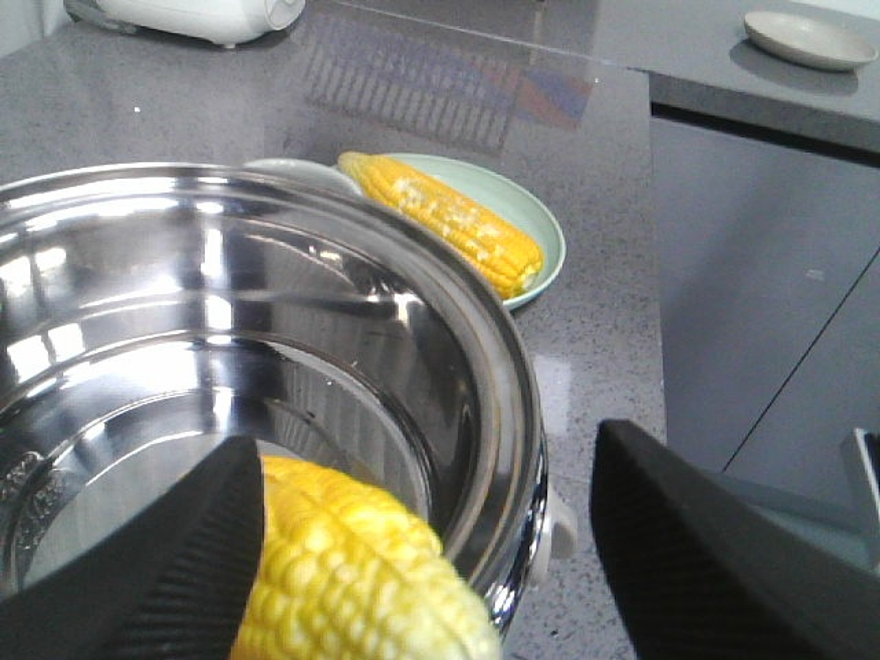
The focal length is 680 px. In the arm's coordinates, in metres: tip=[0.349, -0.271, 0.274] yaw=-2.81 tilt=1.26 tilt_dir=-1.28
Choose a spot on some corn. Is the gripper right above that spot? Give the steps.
Corn: at (509, 257)
Where the gripper would land: (408, 537)
Error right in the picture ≈ 0.083 m
Error up in the picture ≈ 0.286 m
Picture right, in the arm's axes = (cos(yaw), sin(yaw)) = (cos(-2.81), sin(-2.81)) = (-0.946, -0.326)
Picture up, in the arm's axes = (-sin(yaw), cos(yaw)) = (0.326, -0.946)
Move = error right × picture right + error up × picture up = 0.083 × (-0.946, -0.326) + 0.286 × (0.326, -0.946) = (0.015, -0.298) m
Goal = tip + move = (0.349, -0.271) + (0.015, -0.298) = (0.364, -0.569) m
Distance to move = √(0.015² + (-0.298)²) = 0.298 m
Lined up (within 0.02 m)? 0.298 ≥ 0.02, so no
